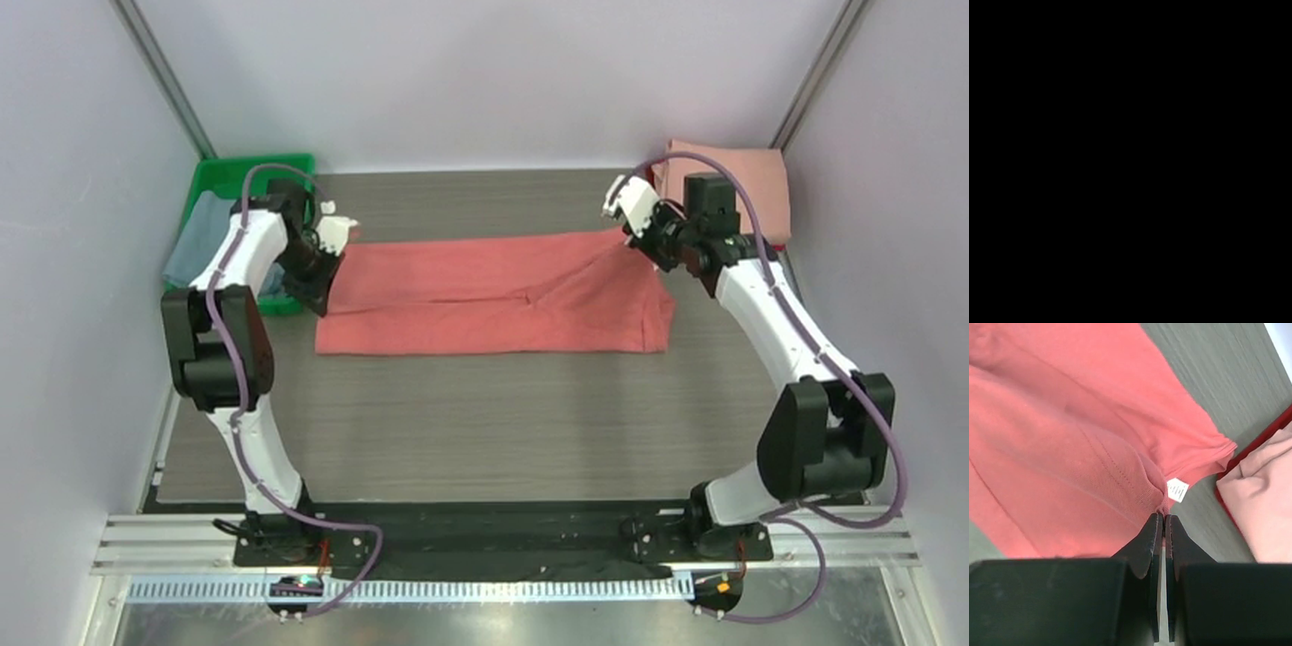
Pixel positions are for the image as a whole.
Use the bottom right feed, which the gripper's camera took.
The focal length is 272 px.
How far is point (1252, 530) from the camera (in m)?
0.332
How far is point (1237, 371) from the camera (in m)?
0.381
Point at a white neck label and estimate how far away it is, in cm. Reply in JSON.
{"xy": [1177, 490], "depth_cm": 34.8}
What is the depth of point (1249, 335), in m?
0.386
